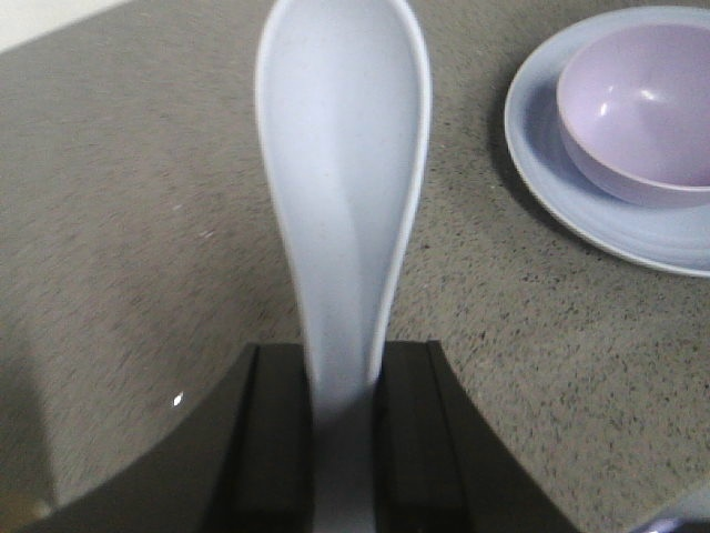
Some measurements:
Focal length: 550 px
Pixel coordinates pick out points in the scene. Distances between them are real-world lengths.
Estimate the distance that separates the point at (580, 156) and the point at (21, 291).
38.5 centimetres
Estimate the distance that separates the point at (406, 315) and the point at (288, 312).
7.7 centimetres
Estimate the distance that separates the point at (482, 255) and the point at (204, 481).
31.1 centimetres
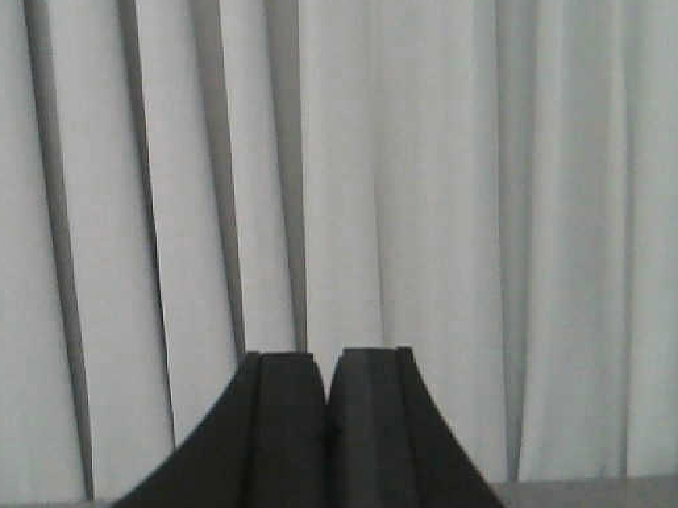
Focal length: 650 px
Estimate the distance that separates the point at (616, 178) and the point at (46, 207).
61.6 centimetres
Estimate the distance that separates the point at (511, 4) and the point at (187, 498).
69.7 centimetres
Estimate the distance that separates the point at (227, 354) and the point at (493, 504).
64.4 centimetres
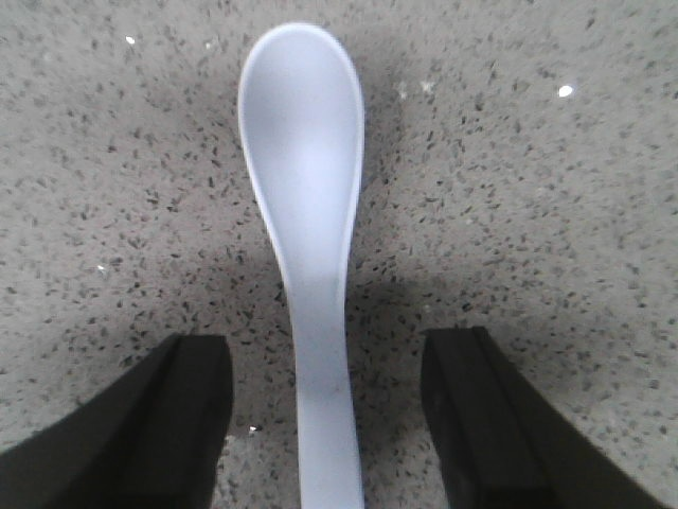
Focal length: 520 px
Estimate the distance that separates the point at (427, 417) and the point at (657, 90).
13.6 centimetres
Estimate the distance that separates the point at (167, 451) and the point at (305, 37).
11.7 centimetres
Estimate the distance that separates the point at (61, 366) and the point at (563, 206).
16.6 centimetres
